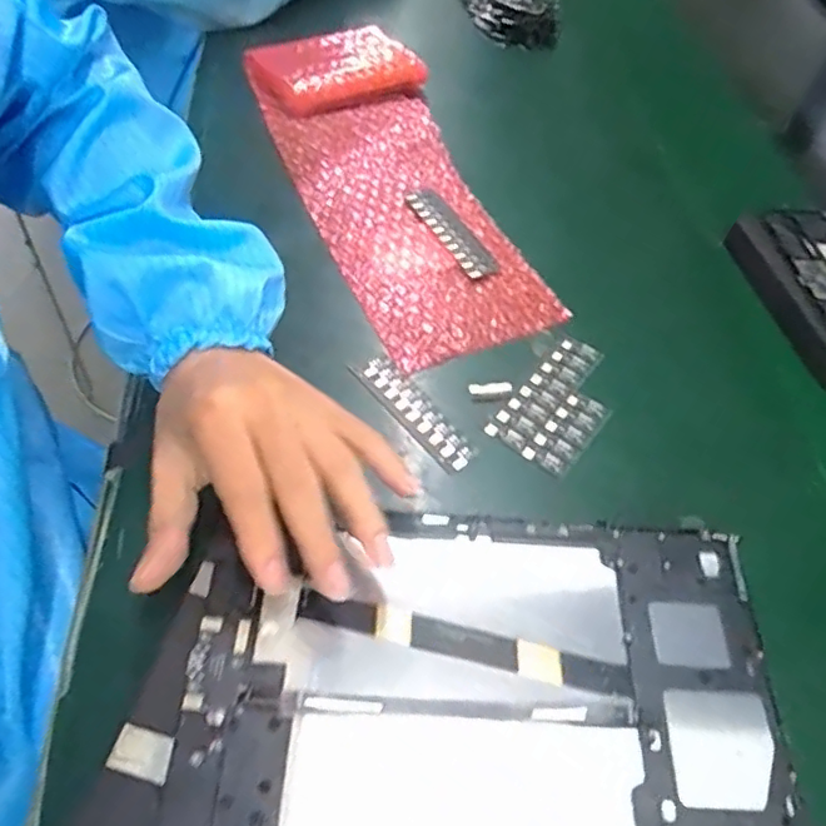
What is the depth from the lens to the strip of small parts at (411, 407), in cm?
39.4
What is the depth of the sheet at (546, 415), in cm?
40.0
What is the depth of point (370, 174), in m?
0.505
